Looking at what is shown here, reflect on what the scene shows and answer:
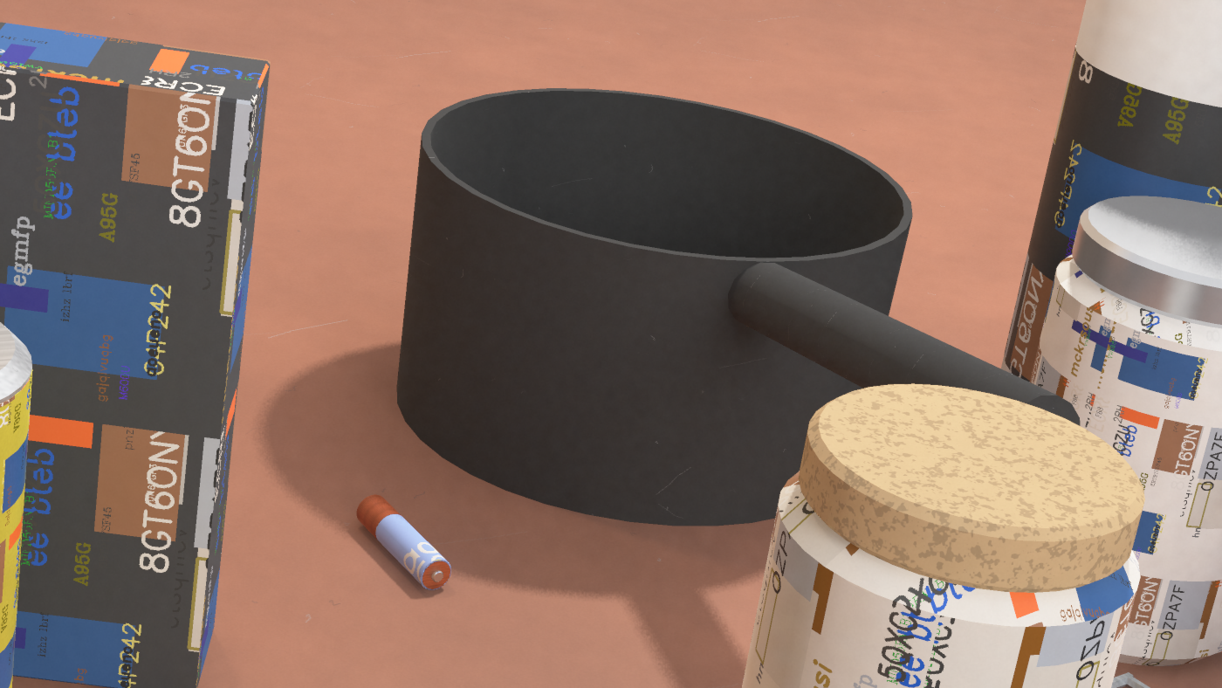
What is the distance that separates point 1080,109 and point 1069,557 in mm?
346

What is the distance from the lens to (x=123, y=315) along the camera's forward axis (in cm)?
60.9

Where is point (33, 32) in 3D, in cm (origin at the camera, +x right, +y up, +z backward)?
(-14.6, 7.9, -61.3)

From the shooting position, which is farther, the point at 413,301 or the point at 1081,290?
the point at 413,301

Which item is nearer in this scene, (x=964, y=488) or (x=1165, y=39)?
(x=964, y=488)

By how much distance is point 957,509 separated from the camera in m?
0.492

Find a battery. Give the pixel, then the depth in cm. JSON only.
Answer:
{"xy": [403, 542], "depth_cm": 73.4}

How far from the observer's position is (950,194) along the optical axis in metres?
1.164

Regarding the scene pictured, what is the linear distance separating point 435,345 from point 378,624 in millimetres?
131

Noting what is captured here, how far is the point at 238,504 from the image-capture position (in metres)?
0.760

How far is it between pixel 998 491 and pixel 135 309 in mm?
229

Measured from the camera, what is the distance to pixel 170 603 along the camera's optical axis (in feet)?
2.101

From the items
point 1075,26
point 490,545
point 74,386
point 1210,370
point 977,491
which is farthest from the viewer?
point 1075,26

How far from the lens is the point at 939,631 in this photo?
49.3 cm

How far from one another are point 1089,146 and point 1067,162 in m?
0.014

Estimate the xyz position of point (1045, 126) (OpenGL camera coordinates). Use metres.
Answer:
(0.233, 0.117, -1.300)

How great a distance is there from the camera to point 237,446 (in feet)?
2.615

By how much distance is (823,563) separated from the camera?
0.504 meters
